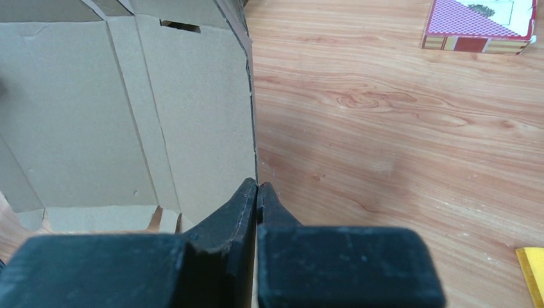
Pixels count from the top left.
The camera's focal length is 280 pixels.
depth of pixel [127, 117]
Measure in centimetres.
roughly 23.3 cm
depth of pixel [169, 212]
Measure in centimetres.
roughly 29.0 cm
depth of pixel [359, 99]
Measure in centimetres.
roughly 31.1 cm
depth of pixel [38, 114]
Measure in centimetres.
roughly 23.5 cm
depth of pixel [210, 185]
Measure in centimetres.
roughly 22.2 cm
